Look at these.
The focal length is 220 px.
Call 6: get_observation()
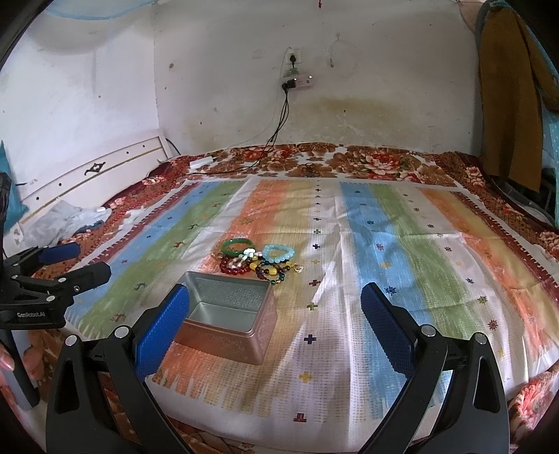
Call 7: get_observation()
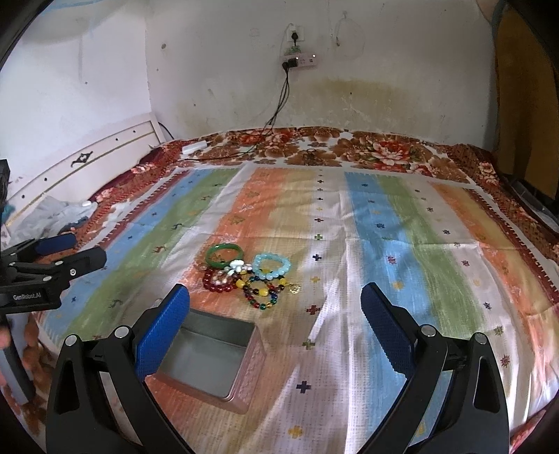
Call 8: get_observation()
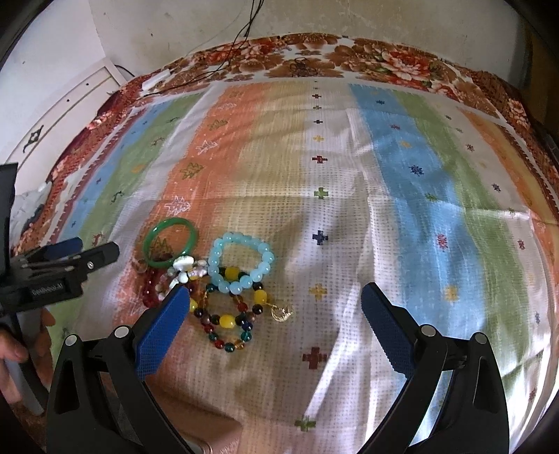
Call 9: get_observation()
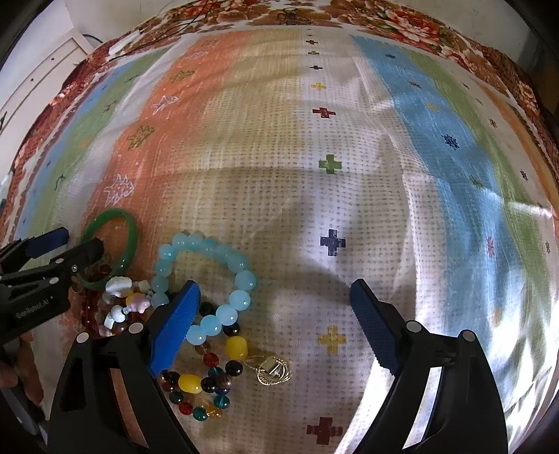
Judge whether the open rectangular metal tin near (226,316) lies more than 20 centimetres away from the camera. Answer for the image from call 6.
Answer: Yes
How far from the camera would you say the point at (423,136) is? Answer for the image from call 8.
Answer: About 29.1 centimetres.
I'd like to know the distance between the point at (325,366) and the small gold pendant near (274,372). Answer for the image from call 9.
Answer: It comes to 2.7 centimetres.
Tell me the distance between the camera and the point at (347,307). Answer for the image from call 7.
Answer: About 28.4 centimetres from the camera.
